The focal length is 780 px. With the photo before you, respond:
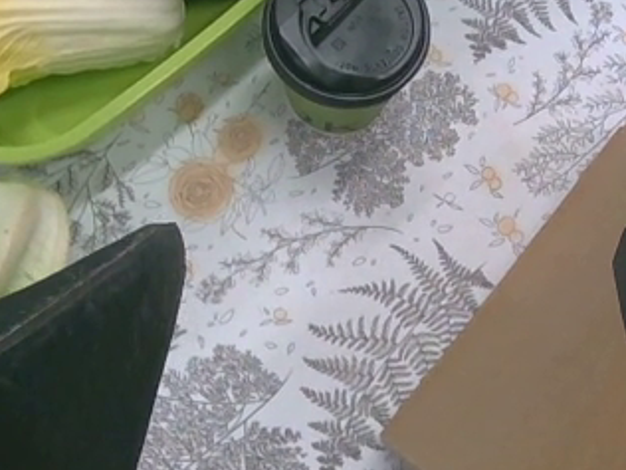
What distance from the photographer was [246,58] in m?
0.521

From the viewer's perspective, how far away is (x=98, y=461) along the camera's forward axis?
11.9cm

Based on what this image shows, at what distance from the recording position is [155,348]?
0.142 metres

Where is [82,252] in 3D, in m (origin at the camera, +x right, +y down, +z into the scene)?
(-0.139, 0.010, 0.496)

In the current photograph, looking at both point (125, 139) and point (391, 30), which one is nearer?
point (391, 30)

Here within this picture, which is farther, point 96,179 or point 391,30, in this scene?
point 96,179

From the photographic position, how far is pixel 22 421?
0.096 metres

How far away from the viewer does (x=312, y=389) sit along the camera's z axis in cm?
48.6

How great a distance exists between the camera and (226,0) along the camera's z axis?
499 mm

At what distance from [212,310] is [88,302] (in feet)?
1.258

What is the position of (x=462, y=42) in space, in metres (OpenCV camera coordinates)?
(0.104, -0.134, 0.526)

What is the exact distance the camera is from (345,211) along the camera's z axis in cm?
50.5

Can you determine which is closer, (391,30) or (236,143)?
(391,30)

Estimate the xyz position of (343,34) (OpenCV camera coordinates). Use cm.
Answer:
(1.6, -10.5, 40.1)

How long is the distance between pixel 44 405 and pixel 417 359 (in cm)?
40.5

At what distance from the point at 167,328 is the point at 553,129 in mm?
425

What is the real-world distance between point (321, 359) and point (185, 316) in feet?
0.286

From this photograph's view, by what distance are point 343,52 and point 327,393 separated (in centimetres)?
20.9

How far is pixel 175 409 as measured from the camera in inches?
19.00

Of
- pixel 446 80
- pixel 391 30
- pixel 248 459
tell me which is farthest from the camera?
pixel 446 80

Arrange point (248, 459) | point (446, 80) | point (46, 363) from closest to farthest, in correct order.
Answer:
1. point (46, 363)
2. point (248, 459)
3. point (446, 80)

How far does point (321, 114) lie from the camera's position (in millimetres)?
446

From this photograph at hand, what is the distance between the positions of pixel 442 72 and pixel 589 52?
0.109 meters
